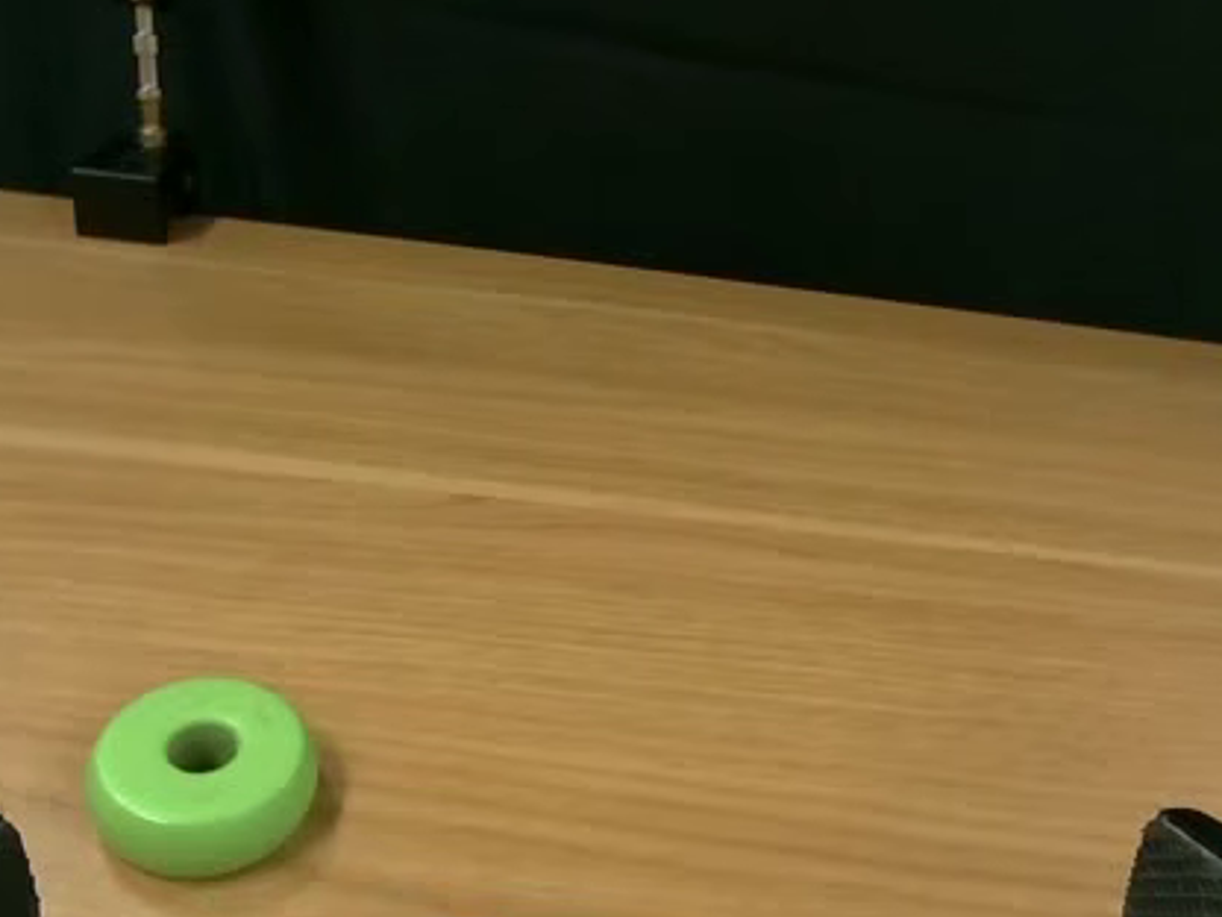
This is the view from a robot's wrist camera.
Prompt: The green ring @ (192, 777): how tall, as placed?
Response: Its top is 2.1 cm up.

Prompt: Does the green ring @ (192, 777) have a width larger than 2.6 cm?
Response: Yes

